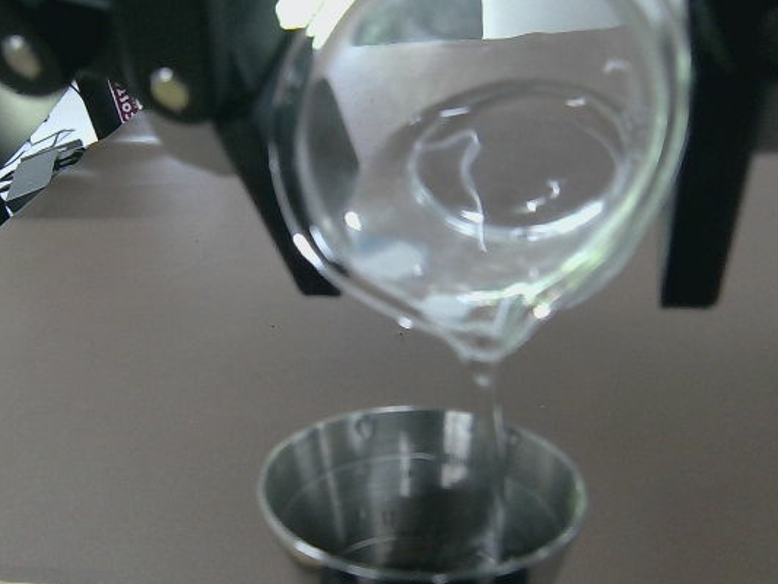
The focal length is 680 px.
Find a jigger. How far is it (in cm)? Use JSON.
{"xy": [425, 524], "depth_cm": 12.4}
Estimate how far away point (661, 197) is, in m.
0.089
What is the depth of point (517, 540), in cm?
11.3
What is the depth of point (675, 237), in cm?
8.9
